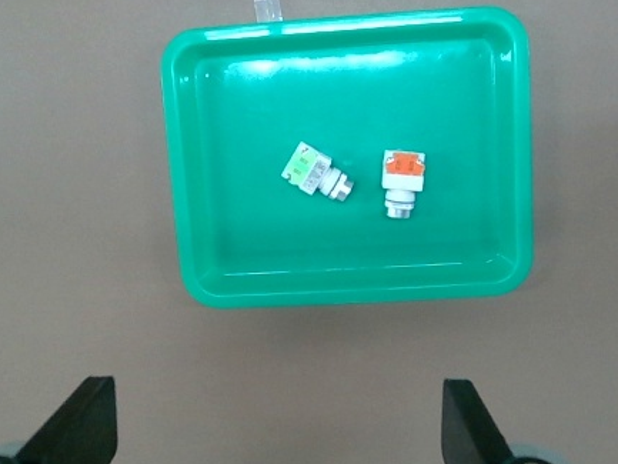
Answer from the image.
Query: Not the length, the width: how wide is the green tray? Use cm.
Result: 32.8 centimetres wide.
